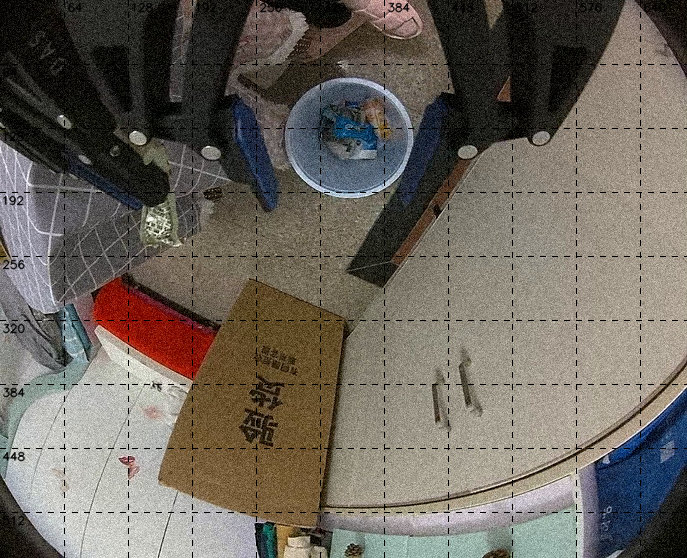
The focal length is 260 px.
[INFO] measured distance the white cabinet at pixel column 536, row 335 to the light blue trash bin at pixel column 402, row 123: 17 in
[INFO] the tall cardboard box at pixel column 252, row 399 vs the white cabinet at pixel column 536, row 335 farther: the tall cardboard box
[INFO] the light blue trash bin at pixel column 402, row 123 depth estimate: 17 in
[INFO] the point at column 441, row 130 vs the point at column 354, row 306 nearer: the point at column 441, row 130
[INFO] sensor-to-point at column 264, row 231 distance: 35 in
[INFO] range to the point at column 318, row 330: 39 in
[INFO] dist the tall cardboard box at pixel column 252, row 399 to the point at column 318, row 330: 15 in
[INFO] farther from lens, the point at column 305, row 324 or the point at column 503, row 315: the point at column 305, row 324
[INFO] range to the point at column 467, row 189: 24 in
